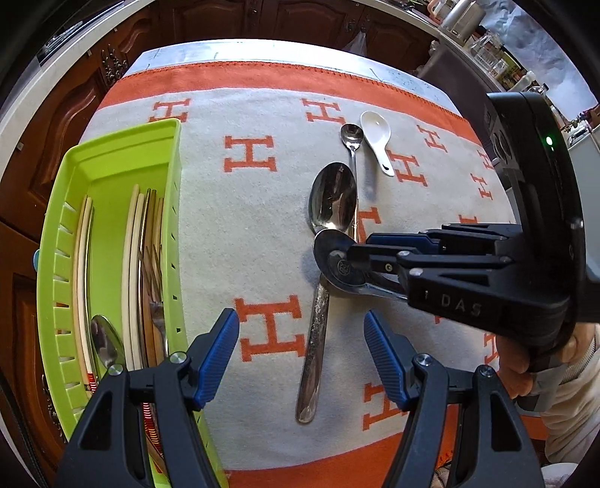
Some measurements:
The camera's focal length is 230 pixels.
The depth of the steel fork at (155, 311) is 0.133 m.
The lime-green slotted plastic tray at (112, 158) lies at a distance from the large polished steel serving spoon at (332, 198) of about 0.195 m.
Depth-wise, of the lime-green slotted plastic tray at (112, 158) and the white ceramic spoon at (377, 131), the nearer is the lime-green slotted plastic tray.
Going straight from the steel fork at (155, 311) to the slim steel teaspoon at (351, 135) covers 0.240 m.
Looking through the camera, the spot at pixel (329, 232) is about 0.163 m away.
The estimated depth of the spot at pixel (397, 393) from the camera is 0.067 m.
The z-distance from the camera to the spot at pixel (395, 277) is 0.185 m.
